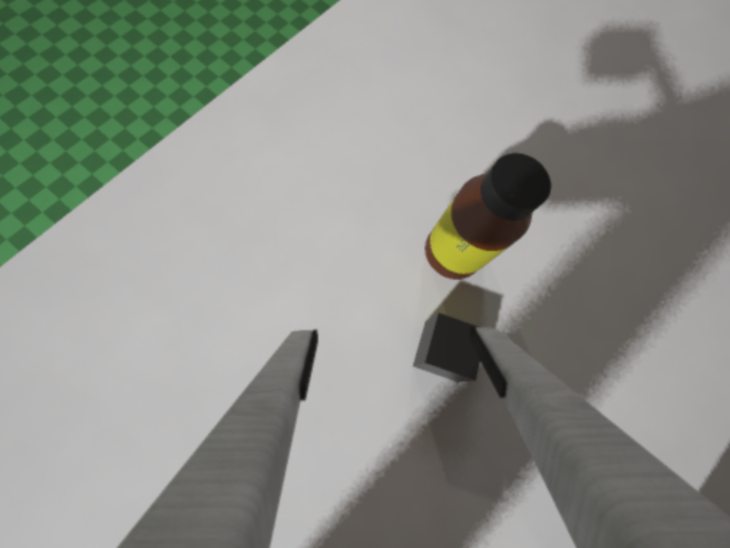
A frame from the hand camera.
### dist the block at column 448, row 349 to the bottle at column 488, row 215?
3.1 inches

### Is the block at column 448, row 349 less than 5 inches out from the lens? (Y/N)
N

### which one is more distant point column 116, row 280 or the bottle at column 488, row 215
point column 116, row 280

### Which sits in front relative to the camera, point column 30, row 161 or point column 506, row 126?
point column 506, row 126

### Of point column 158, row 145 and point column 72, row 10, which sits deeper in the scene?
point column 72, row 10

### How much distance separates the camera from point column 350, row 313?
10.2 inches

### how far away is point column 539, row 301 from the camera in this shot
10.9 inches

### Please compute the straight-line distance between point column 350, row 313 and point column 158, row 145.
7.1 inches

